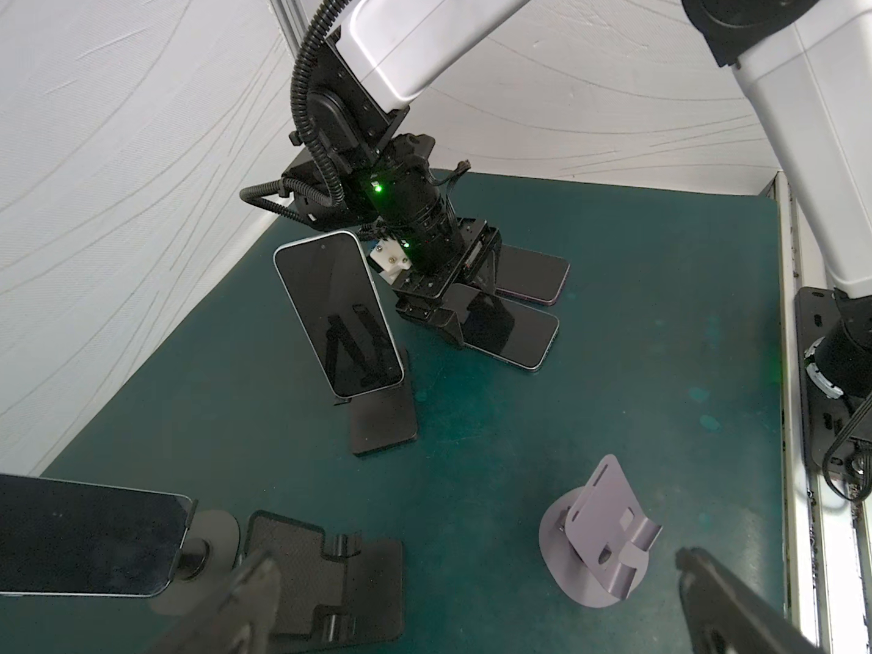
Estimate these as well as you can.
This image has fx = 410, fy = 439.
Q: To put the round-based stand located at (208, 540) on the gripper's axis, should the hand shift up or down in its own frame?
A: To aim directly at the round-based stand located at (208, 540), the end effector must shift, in its own frame, down.
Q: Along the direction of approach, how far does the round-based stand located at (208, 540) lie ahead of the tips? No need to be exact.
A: Looks like 21cm.
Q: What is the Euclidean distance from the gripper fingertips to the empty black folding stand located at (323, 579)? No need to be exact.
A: It's 26cm.
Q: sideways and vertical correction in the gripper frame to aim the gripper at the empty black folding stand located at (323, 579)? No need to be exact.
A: It's 11cm to the left and 19cm down in the gripper's frame.
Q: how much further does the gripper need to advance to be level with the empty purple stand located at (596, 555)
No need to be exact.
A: 12cm.
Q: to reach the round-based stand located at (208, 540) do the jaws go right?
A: no
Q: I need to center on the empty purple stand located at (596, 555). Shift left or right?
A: Right, no doubt.
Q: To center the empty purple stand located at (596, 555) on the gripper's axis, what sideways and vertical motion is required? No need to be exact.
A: The alignment correction needed for the empty purple stand located at (596, 555) in the end effector's frame is 8cm to the right and 15cm down.
